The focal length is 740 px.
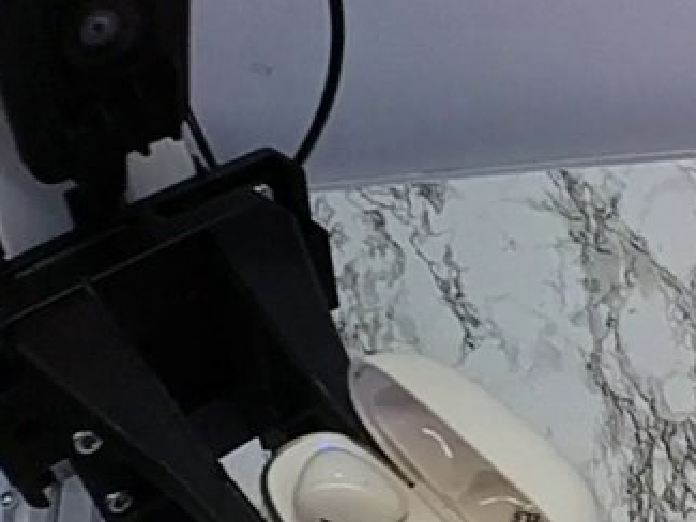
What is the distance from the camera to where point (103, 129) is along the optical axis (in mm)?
130

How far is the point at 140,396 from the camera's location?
0.134 m

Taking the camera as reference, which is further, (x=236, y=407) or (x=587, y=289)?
(x=587, y=289)

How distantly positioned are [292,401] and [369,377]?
0.153 feet

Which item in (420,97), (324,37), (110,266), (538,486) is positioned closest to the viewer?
(538,486)

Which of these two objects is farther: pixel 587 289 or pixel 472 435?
pixel 587 289

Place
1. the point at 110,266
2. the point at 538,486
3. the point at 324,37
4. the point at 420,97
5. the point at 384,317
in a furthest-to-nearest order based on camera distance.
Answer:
the point at 420,97 → the point at 324,37 → the point at 384,317 → the point at 110,266 → the point at 538,486

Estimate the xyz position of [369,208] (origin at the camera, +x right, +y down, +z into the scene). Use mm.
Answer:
(17, -42, 597)

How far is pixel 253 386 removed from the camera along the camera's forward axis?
18.5 cm

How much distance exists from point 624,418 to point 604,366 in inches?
1.68

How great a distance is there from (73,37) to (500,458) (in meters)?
0.095

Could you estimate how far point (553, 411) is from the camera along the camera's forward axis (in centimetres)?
44.2

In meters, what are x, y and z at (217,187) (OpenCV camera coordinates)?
(-0.033, -0.018, 0.183)

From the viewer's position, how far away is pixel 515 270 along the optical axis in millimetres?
536

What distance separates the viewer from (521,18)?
592 mm

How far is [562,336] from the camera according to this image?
1.593ft

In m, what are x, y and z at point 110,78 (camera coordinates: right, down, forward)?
(-0.043, -0.032, 0.125)

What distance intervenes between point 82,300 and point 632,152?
658 millimetres

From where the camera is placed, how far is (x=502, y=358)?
47.6 centimetres

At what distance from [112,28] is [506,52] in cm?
54.7

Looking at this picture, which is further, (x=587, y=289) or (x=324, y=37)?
(x=324, y=37)

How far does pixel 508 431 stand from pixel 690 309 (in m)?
0.443

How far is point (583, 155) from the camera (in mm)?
695
